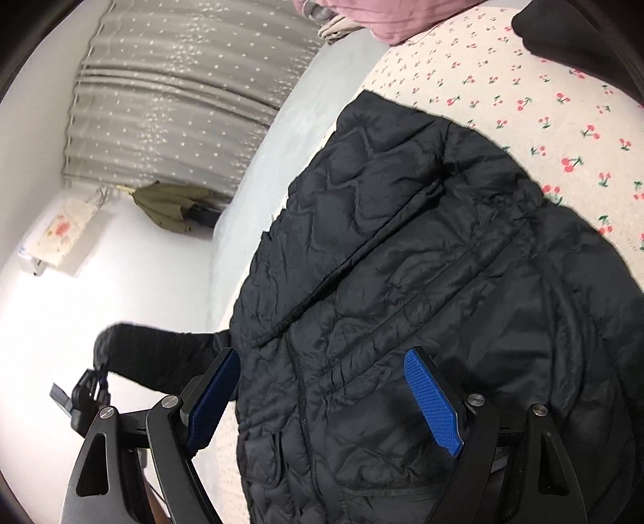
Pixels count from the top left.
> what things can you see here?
a black puffy jacket, cherry-print bedding, a grey dotted curtain, some pink fabric, an olive green cloth, another arm-like device with a dark sleeve, and gripper jaws with blue pads.
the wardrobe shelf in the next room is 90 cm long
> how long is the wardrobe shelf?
90 cm
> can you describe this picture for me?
a robot gripper's view, tilted sideways, of a dark puffy jacket spread on a bed with cherry-print bedding, with a grey dotted curtain and a white floor off to the side.
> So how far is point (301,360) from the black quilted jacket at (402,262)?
0.17 metres
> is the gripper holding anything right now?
no, its jaws are open and don't appear to be gripping anything.
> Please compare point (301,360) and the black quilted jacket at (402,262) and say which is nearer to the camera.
the black quilted jacket at (402,262)
